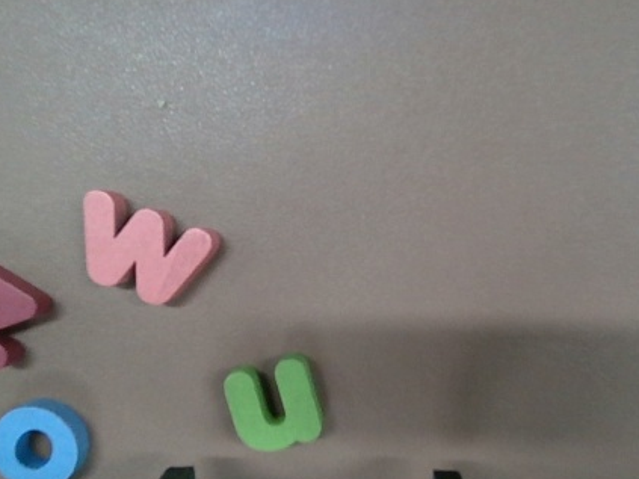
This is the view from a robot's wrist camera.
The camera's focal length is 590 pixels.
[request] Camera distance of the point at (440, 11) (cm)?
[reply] It's 15.8 cm away.
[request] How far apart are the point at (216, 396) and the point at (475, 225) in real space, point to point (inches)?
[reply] It comes to 3.5 in.
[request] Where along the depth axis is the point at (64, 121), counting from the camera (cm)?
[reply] It's roughly 16.8 cm from the lens.
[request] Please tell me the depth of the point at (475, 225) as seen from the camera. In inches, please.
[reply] Maybe 6.3 in.
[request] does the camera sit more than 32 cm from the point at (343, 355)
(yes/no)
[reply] No
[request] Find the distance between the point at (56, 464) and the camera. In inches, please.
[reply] Maybe 6.5 in.
